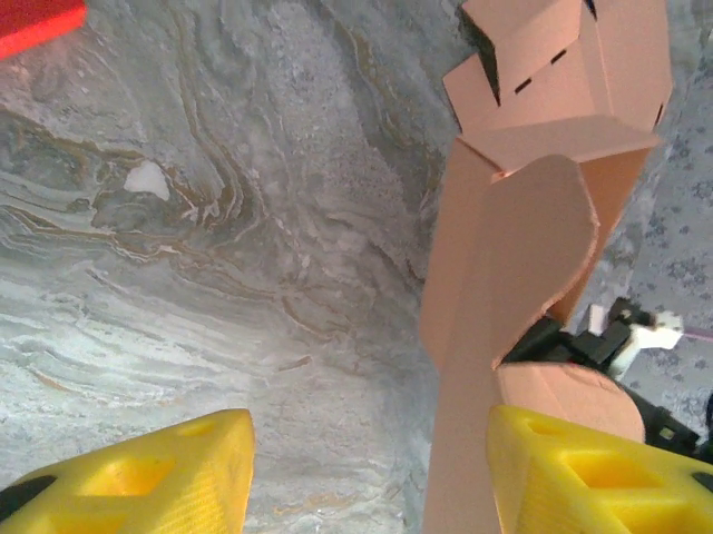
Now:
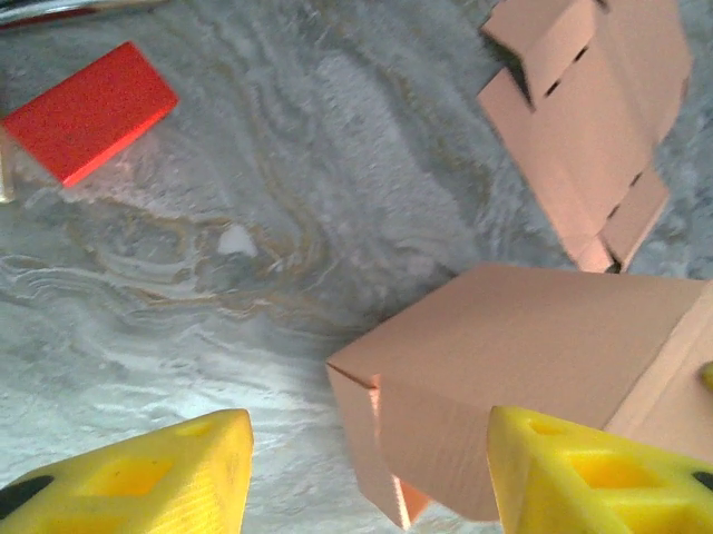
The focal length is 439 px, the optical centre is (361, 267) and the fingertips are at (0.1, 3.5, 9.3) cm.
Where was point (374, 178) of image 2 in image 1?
[315, 142]
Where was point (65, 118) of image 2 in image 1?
out of view
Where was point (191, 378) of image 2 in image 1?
[74, 316]
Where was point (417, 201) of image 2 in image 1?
[358, 175]
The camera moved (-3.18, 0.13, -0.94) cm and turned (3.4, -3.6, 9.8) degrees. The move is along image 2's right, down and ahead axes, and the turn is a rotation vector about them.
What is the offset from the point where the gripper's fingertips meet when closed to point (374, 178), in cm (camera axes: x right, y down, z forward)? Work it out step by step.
Same point in image 1: (315, 142)
Lens distortion: small
With the camera's turn undone = (315, 142) rotated by (-3.4, 3.6, -9.8) degrees = (325, 177)
Parallax in x = 325 - 374 = -49 px
Pixels from centre = 325 - 361 = -36 px
Depth = (focal length · move right - pixels from centre · move ahead) / parallax = (439 · (-3.18) - (-36) · (-0.94)) / (-49) = (-1396.02 - 33.84) / (-49) = -1429.86 / (-49) = 29.2 cm
Right of the camera = (x - centre x) · depth / focal length = (374 - 361) · 29.2 / 439 = 0.9 cm
Down from the camera = (y - centre y) · depth / focal length = (178 - 267) · 29.2 / 439 = -5.9 cm
Offset = (right, down, depth) - fingertips = (0.9, -5.9, 29.2) - (0.1, 3.5, 9.3) = (0.8, -9.4, 19.9) cm
Between the fingers? no
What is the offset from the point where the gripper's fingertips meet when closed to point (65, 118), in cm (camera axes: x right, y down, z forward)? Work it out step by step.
Same point in image 1: out of view, so can't triangulate
Depth by eye ≈ 17.0 cm
Right of the camera ≈ -11.7 cm
Down from the camera ≈ -5.9 cm
Offset = (right, down, depth) - fingertips = (-11.7, -5.9, 17.0) - (0.1, 3.5, 9.3) = (-11.8, -9.4, 7.7) cm
Between the fingers? no
